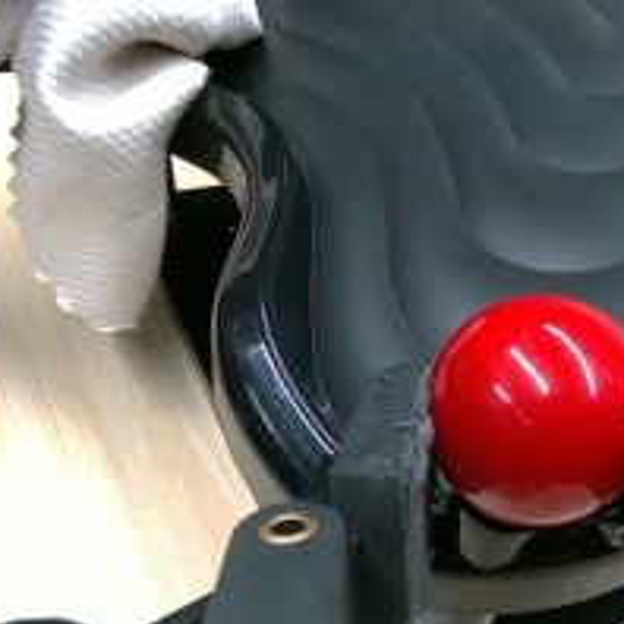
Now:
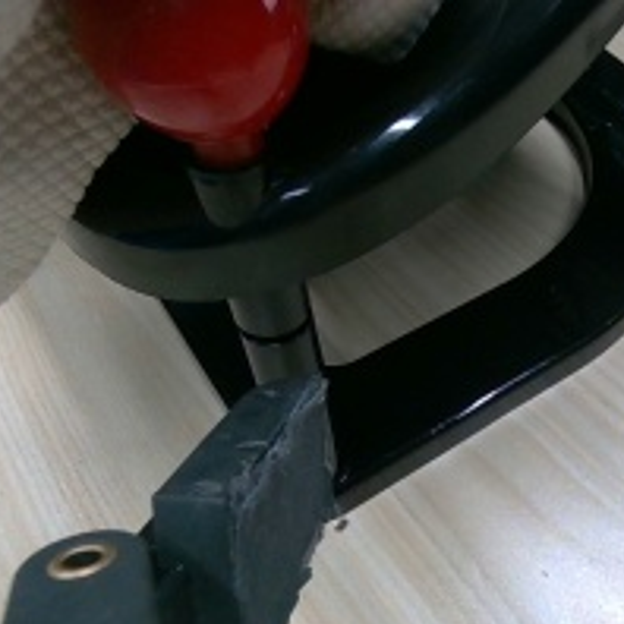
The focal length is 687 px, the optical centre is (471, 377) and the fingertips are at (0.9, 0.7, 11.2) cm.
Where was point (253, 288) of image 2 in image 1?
[468, 609]
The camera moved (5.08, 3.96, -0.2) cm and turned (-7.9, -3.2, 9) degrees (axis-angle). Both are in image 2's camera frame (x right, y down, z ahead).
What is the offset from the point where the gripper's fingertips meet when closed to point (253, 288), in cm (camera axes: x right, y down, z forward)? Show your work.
Same point in image 1: (468, 609)
Lens distortion: small
With the camera's turn undone = (468, 609) rotated by (7.9, 3.2, -9) degrees = (534, 503)
Parallax in x = 534 - 253 = 281 px
Pixels from centre = 534 - 471 = 63 px
Depth = (focal length · move right - pixels from centre · move ahead) / parallax = (687 · 5.08 - 63 · (-0.2)) / 281 = (3489.96 - (-12.6)) / 281 = 3502.56 / 281 = 12.5 cm
Right of the camera = (x - centre x) · depth / focal length = (253 - 471) · 12.5 / 687 = -4.0 cm
Down from the camera = (y - centre y) · depth / focal length = (288 - 377) · 12.5 / 687 = -1.6 cm
Offset = (right, down, depth) - fingertips = (-4.0, -1.6, 12.5) - (0.9, 0.7, 11.2) = (-4.9, -2.3, 1.3) cm
Would the fingertips close on that exact spot? no
